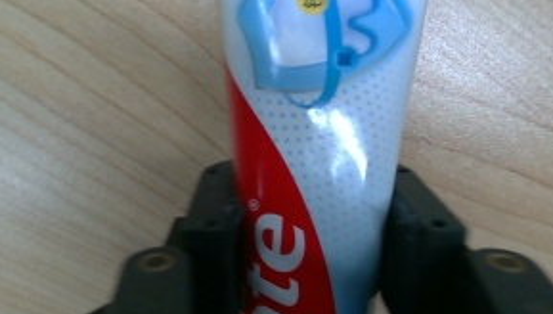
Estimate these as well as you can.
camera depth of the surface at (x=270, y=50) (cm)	7
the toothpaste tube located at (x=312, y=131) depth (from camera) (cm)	7
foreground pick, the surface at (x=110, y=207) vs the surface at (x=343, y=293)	surface at (x=343, y=293)
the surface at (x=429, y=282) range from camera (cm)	7
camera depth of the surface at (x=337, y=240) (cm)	7
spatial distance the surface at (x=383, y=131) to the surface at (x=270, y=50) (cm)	2
